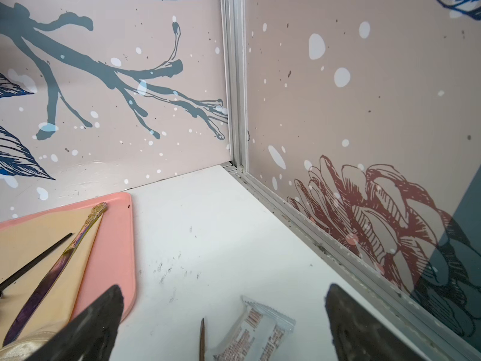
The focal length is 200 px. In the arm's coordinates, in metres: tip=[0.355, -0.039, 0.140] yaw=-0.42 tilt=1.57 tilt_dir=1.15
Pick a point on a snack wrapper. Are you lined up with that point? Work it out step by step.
Snack wrapper: pixel (257, 328)
Going straight down, the gripper lands: below the image
Offset right in the image ≈ 0.028 m
Offset up in the image ≈ 0.048 m
Image right, in the arm's axes = (cos(yaw), sin(yaw)) = (cos(-0.42), sin(-0.42)) = (0.913, -0.408)
Image up, in the arm's axes = (-sin(yaw), cos(yaw)) = (0.408, 0.913)
Move = offset right × image right + offset up × image up = 0.028 × (0.913, -0.408) + 0.048 × (0.408, 0.913) = (0.045, 0.032) m
New position = tip + move = (0.355, -0.039) + (0.045, 0.032) = (0.400, -0.007) m
Distance to move = √(0.045² + 0.032²) = 0.055 m
Lined up (within 0.02 m)? 0.055 ≥ 0.02, so no
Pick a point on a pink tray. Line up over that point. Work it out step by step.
Pink tray: pixel (120, 250)
Going straight down, the gripper lands: below the image
Offset right in the image ≈ -0.157 m
Offset up in the image ≈ 0.160 m
Image right, in the arm's axes = (cos(yaw), sin(yaw)) = (cos(-0.42), sin(-0.42)) = (0.913, -0.408)
Image up, in the arm's axes = (-sin(yaw), cos(yaw)) = (0.408, 0.913)
Move = offset right × image right + offset up × image up = -0.157 × (0.913, -0.408) + 0.160 × (0.408, 0.913) = (-0.078, 0.210) m
New position = tip + move = (0.355, -0.039) + (-0.078, 0.210) = (0.277, 0.171) m
Distance to move = √((-0.078)² + 0.210²) = 0.224 m
Lined up before the move (within 0.02 m)? 0.224 ≥ 0.02, so no
